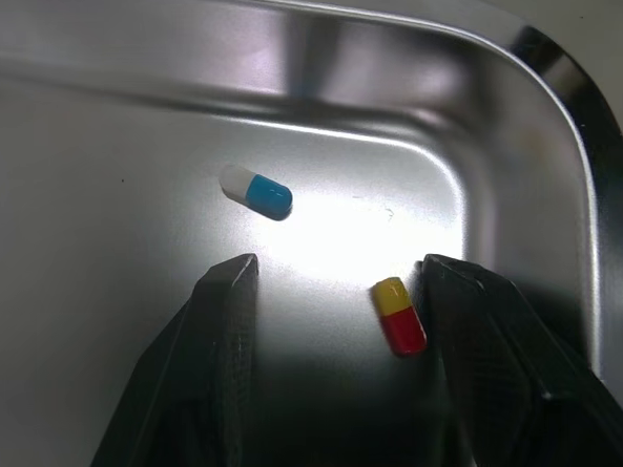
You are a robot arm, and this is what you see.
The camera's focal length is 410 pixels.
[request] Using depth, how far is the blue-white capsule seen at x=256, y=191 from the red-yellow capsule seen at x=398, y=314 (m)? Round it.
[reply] ~0.05 m
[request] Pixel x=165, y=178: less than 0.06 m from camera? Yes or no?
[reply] No
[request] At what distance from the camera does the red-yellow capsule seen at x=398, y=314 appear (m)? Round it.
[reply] ~0.10 m
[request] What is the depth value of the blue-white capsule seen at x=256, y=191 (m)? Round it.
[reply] ~0.10 m
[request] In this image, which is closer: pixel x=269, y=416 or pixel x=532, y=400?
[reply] Pixel x=532, y=400
